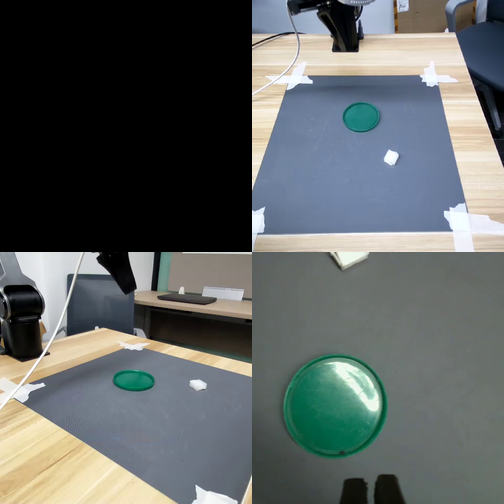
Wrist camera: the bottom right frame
Prompt: please estimate depth for the green lid located at [335, 404]
Report lengths in inches.
Response: 10.9 inches

Prompt: More than 7.9 inches wide: is that true of the green lid located at [335, 404]? Yes or no?
Response: No

